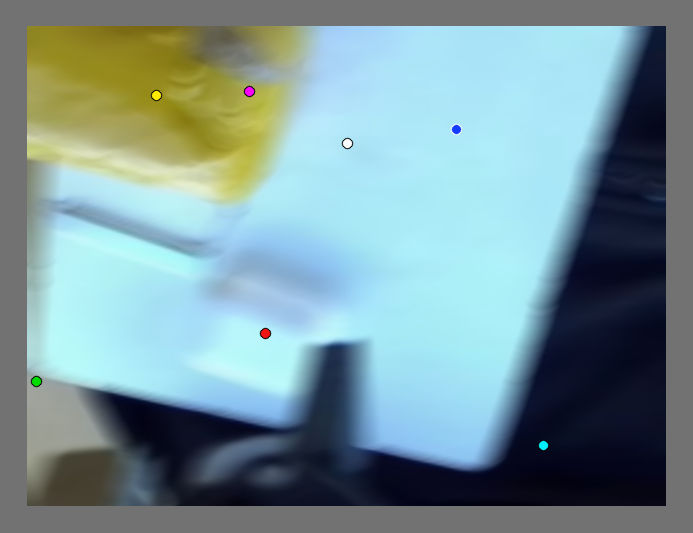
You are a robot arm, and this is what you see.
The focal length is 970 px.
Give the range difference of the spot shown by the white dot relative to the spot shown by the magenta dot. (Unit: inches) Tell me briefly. Looks like 2.4 inches.
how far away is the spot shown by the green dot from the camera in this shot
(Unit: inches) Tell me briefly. The camera is 17.3 inches from the spot shown by the green dot.
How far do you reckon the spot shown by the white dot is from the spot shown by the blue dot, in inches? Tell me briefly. They're about 1.6 inches apart.
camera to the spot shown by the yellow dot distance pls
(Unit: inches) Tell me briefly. That's 12.0 inches.
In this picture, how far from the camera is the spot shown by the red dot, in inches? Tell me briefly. Its depth is about 15.0 inches.
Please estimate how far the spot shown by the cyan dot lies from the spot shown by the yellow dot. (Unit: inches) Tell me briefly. roughly 8.8 inches
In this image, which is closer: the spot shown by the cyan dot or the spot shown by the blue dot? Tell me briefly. The closer one is the spot shown by the blue dot.
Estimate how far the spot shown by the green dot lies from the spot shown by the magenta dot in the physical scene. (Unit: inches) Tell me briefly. approx 7.9 inches
